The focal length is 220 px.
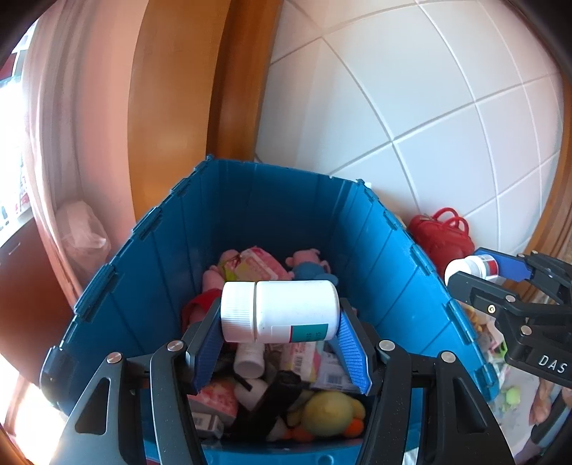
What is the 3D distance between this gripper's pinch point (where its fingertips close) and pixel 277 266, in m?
0.329

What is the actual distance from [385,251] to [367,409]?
28.6cm

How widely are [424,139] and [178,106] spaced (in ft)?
2.545

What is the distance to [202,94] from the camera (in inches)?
17.68

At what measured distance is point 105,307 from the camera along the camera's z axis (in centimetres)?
14.3

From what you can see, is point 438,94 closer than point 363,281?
No

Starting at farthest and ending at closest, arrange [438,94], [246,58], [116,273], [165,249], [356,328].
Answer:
1. [438,94]
2. [246,58]
3. [165,249]
4. [116,273]
5. [356,328]

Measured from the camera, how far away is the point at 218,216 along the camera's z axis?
56.1 cm

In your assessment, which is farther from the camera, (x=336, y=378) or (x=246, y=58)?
(x=246, y=58)

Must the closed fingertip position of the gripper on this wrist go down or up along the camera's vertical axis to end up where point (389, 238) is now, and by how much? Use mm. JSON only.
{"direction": "up", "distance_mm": 46}

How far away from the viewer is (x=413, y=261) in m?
0.288

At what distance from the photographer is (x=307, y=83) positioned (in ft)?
1.759

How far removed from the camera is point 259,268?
0.460 m

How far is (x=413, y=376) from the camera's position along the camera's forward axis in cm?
6.1

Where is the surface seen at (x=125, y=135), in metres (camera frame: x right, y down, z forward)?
(-0.668, -0.468, 0.683)

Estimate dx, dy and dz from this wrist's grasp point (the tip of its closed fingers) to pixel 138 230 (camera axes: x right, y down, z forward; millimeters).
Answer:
(-162, -51, 82)

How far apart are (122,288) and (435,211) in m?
0.942

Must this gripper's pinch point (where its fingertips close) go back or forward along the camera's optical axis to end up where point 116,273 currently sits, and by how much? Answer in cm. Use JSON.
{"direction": "forward", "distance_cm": 3.4}

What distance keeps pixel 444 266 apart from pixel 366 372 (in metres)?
0.774

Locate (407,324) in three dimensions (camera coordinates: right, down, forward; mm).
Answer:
(187, 119, 272)

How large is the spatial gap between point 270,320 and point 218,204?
1.657ft

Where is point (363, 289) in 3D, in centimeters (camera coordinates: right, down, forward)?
(16.7, 9.2, 41.8)

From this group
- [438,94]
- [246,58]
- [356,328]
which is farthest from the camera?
[438,94]

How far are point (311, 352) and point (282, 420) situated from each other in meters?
0.139

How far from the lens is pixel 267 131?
0.635 meters

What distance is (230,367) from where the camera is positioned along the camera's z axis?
0.300 metres

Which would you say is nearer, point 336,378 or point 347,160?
point 336,378
